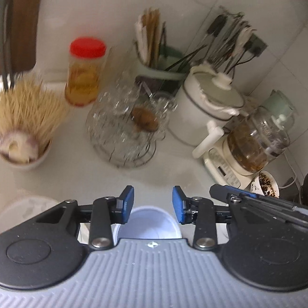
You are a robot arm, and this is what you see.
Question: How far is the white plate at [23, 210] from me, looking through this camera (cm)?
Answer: ~22.6 centimeters

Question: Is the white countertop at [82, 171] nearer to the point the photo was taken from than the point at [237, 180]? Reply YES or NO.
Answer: YES

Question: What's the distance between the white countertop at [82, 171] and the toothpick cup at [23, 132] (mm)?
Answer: ~150 millimeters

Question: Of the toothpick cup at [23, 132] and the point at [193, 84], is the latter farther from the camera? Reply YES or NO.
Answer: YES

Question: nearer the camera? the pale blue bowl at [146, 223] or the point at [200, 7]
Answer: the pale blue bowl at [146, 223]

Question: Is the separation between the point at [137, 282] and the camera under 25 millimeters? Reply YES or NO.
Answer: NO

